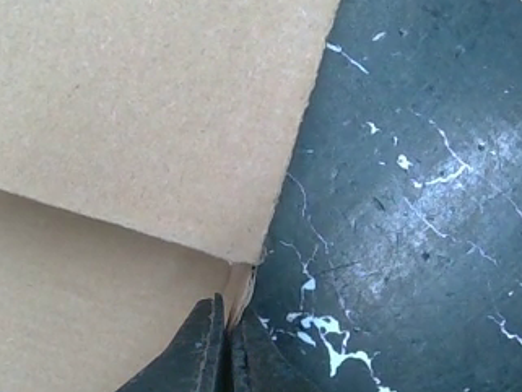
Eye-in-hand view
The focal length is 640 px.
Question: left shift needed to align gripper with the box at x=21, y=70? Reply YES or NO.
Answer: YES

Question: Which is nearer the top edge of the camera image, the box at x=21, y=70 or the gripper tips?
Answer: the box at x=21, y=70

